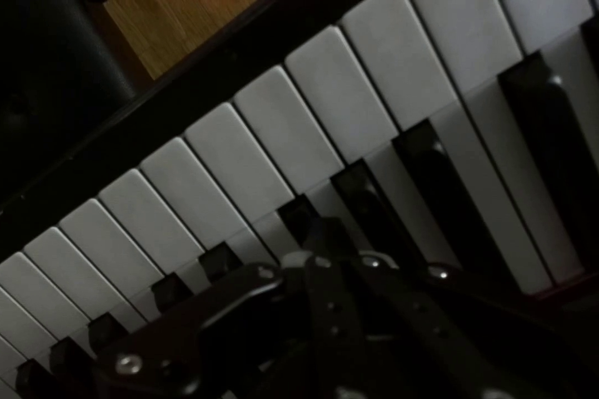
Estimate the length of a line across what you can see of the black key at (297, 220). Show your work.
Actual size ≈ 1.4 cm
Opposite edges: (287, 228), (315, 209)
Size in the image = sqrt((315 - 287)^2 + (228 - 209)^2) = 34 px
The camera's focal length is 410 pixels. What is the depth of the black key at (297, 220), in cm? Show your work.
Depth = focal length * actual size / size in the image = 410 * 1.4 / 34 = 16.9 cm
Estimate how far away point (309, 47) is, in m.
0.146
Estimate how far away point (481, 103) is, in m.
0.149
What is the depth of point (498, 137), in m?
0.153
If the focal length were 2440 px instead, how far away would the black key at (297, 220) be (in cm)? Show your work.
Depth = focal length * actual size / size in the image = 2440 * 1.4 / 34 = 100.5 cm
